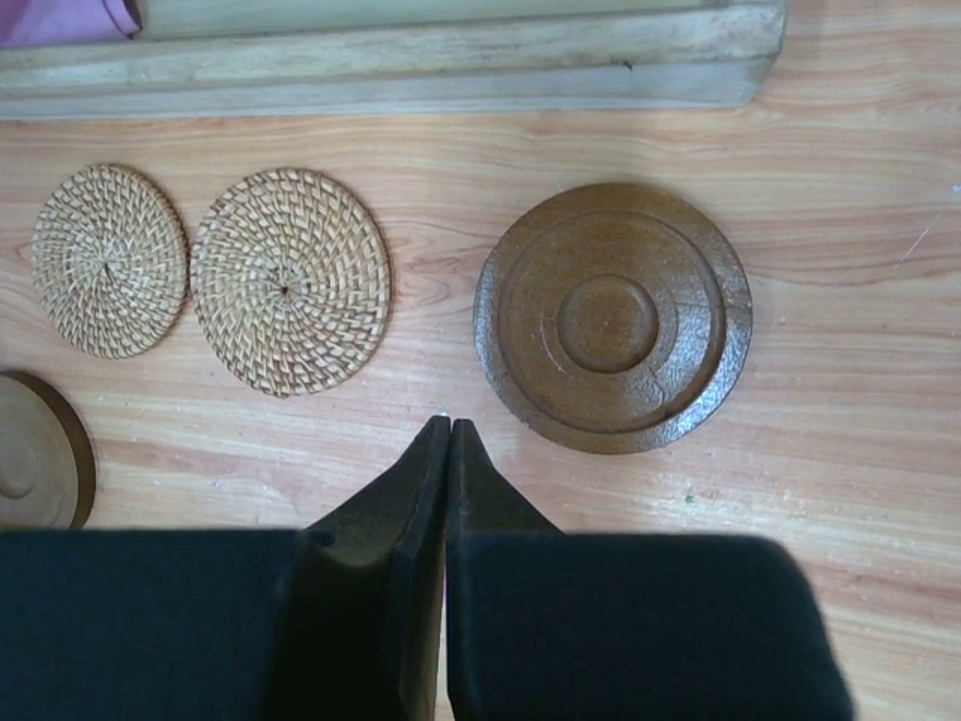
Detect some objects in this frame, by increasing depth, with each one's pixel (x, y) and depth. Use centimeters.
- white wooden tray: [192, 57], 22.1 cm
- round woven coaster: [611, 317], 23.6 cm
- round woven coaster: [290, 272], 27.3 cm
- round woven coaster: [108, 251], 29.9 cm
- brown wooden plate: [47, 469], 32.8 cm

